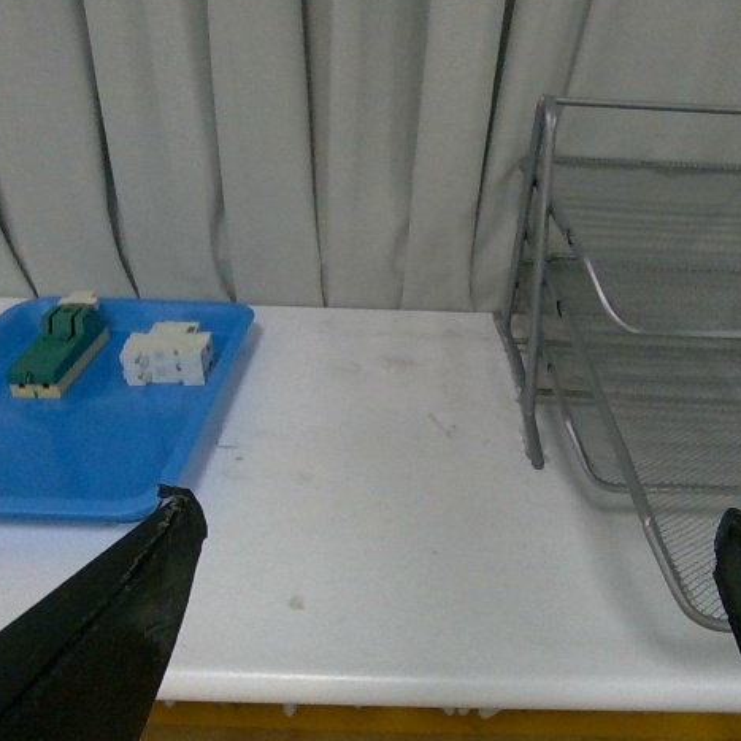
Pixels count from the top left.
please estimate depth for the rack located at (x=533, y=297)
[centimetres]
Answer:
52.1 centimetres
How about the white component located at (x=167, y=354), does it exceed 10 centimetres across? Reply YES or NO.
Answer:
NO
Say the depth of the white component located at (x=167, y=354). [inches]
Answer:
23.2 inches
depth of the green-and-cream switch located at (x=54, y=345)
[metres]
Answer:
0.606 metres
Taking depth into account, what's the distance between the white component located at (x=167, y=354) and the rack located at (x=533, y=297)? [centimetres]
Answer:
33.6 centimetres
